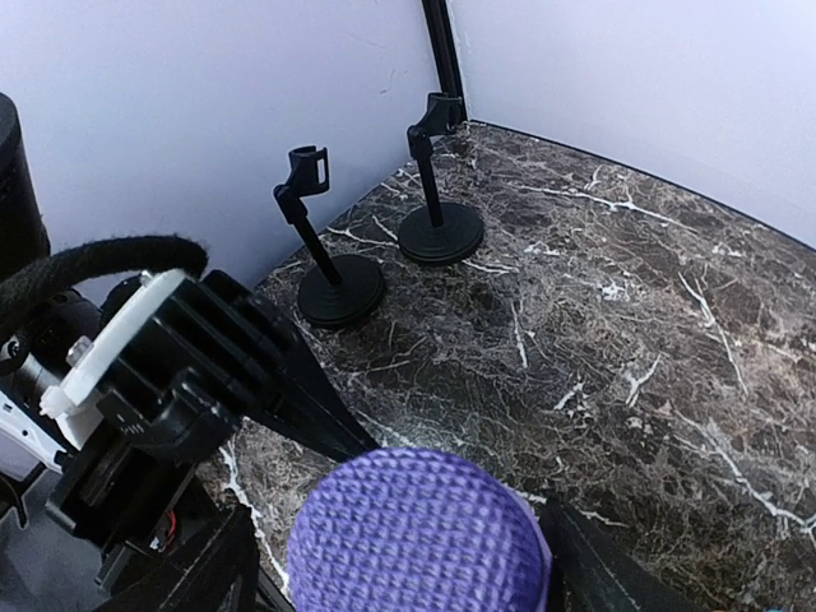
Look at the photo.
**sideways move needed to align with the stand at <341, 292>? No need to be exact.**
7 centimetres left

**How far is it from the fingertips to the microphone at <403, 529>? No need to be exact.**
roughly 3 centimetres

**would 20 centimetres of forward travel leave the gripper short of the stand at <341, 292>**
yep

